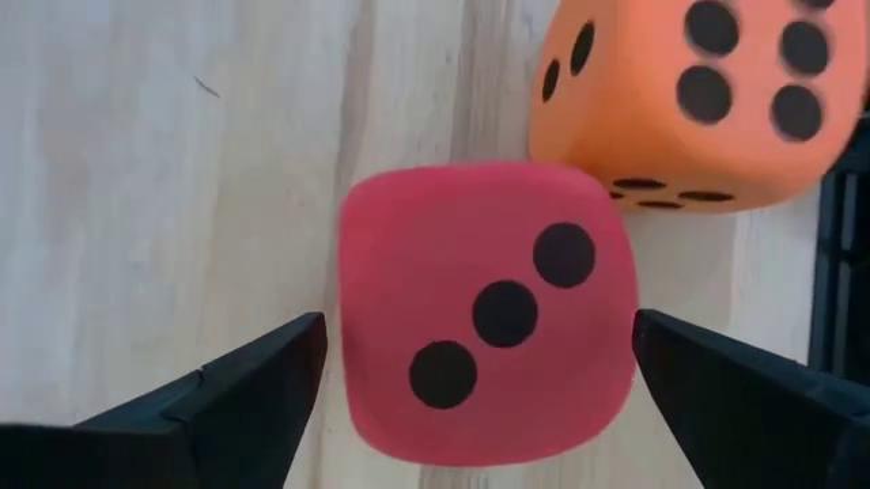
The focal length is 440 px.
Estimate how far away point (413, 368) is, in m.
0.11
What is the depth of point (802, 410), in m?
0.06
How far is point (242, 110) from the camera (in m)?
0.18
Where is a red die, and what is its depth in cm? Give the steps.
Pixel: (485, 306)
Opposite edges: (482, 165), (497, 463)
Apparent size = √((497 - 482)² + (463 - 165)²) = 298 px
True size ≈ 8.1 cm
Distance from the camera = focal length · true size / apparent size = 440 · 8.1 / 298 = 12.0 cm
